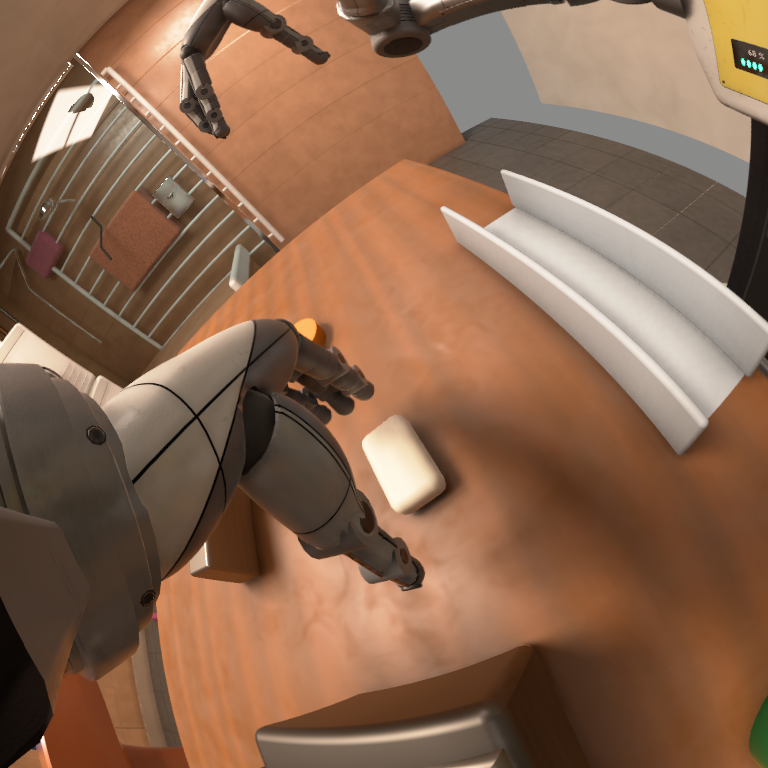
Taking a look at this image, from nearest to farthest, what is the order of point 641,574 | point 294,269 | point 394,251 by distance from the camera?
point 641,574, point 394,251, point 294,269

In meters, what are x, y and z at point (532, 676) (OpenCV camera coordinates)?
(0.068, 0.135, 0.098)

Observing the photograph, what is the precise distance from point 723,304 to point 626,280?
0.311 ft

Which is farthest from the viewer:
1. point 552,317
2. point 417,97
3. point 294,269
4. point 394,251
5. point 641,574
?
point 417,97

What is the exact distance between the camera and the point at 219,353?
83 mm

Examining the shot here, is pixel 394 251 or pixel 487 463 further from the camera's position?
pixel 394 251

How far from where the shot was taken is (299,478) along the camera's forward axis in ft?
0.28

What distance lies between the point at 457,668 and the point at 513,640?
0.130 feet

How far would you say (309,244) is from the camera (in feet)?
1.82

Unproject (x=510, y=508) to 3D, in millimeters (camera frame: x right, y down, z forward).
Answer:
(79, 78, 185)

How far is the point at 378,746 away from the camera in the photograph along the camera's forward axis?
6.7 cm

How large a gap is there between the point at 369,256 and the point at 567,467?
352mm

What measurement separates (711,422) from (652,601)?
113mm

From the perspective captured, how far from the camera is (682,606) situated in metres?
0.10

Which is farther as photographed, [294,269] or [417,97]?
[417,97]

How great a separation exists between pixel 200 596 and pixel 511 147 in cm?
283.8

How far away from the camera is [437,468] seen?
214 mm

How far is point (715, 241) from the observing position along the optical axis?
79.9cm

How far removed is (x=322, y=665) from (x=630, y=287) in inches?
14.99

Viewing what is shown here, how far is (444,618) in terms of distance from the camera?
16.8 centimetres

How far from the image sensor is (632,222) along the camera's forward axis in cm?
108.4

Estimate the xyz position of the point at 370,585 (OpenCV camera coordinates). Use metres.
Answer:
(-0.010, 0.143, 0.204)
